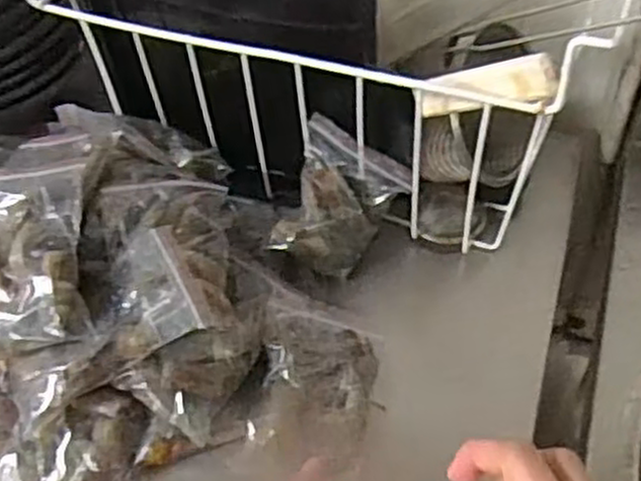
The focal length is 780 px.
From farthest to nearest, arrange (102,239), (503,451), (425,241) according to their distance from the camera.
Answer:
1. (425,241)
2. (102,239)
3. (503,451)

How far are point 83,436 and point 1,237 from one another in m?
0.154

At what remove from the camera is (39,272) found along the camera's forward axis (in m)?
0.537

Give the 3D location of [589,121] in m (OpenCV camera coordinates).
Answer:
(0.273, -0.121, 0.789)

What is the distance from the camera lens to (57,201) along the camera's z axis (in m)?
0.567

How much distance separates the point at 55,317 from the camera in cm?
53.2

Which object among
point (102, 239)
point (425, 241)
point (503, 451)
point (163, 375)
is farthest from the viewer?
point (425, 241)

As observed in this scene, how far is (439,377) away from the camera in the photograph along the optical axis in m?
0.848

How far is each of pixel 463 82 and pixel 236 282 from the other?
8.79 inches

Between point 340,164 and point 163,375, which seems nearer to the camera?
point 163,375

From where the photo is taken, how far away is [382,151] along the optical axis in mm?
628

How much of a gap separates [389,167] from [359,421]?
7.93 inches

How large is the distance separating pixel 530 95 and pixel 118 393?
343 millimetres

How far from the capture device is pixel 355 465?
21.20 inches

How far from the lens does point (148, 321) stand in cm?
53.4

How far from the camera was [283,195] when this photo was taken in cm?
71.5

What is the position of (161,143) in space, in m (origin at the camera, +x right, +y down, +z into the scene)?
(-0.133, -0.081, 0.653)

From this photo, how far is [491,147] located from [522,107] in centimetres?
13.1

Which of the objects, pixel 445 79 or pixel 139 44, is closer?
pixel 445 79

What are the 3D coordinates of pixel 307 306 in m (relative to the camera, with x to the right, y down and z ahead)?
(-0.010, 0.052, 0.614)

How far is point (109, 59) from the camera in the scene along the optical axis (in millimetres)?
658

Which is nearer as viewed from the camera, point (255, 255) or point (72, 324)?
point (72, 324)
